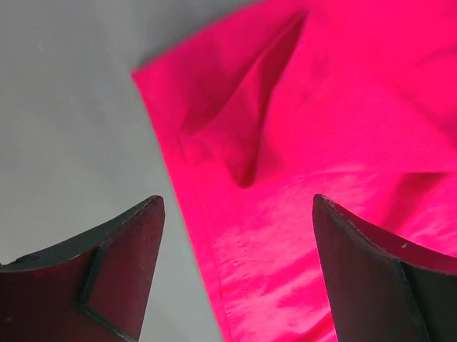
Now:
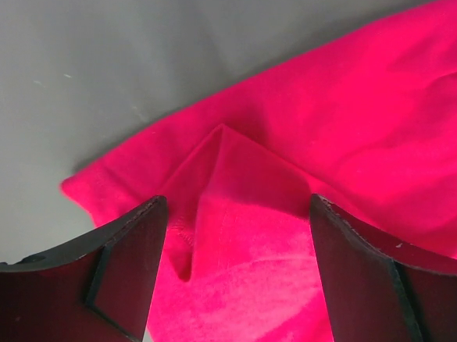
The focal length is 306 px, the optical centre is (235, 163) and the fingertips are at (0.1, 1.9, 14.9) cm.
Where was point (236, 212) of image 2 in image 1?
[303, 121]
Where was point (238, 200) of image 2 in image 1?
[308, 104]
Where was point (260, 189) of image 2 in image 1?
[331, 93]
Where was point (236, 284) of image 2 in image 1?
[286, 201]
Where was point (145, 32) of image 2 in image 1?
out of view
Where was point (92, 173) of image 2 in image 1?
[156, 69]
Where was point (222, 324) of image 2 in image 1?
[266, 243]
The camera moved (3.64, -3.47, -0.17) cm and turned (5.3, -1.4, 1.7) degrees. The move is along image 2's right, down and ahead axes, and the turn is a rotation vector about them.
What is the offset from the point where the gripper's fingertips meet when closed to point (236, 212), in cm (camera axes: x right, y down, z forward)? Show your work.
Match in image 1: (303, 121)
Lens distortion: small
Corrected for the turn = (303, 121) rotated by (-5.3, 1.4, -1.7) degrees = (309, 147)
Parallax in x = 309 - 236 = 73 px
Pixels from centre = 309 - 235 = 74 px
Depth = (focal length * move right - pixels from centre * move ahead) / parallax = (306 * 3.64 - 74 * (-0.17)) / 73 = (1113.84 - (-12.58)) / 73 = 1126.42 / 73 = 15.4 cm
Right of the camera = (x - centre x) * depth / focal length = (236 - 235) * 15.4 / 306 = 0.1 cm
Down from the camera = (y - centre y) * depth / focal length = (212 - 163) * 15.4 / 306 = 2.5 cm
From the fingertips = (right, down, depth) - fingertips = (0.1, 2.5, 15.4) - (0.1, 1.9, 14.9) = (0.0, 0.6, 0.5) cm
Would the fingertips close on that exact spot? yes
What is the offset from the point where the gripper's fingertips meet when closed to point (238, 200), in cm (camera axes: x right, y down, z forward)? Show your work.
Match in image 1: (308, 104)
Lens distortion: small
Corrected for the turn = (308, 104) rotated by (-5.3, 1.4, -1.7) degrees = (314, 130)
Parallax in x = 314 - 238 = 76 px
Pixels from centre = 314 - 235 = 79 px
Depth = (focal length * move right - pixels from centre * move ahead) / parallax = (306 * 3.64 - 79 * (-0.17)) / 76 = (1113.84 - (-13.43)) / 76 = 1127.27 / 76 = 14.8 cm
Right of the camera = (x - centre x) * depth / focal length = (238 - 235) * 14.8 / 306 = 0.1 cm
Down from the camera = (y - centre y) * depth / focal length = (200 - 163) * 14.8 / 306 = 1.8 cm
From the fingertips = (right, down, depth) - fingertips = (0.1, 1.8, 14.8) - (0.1, 1.9, 14.9) = (0.0, -0.1, -0.1) cm
Would the fingertips close on that exact spot? yes
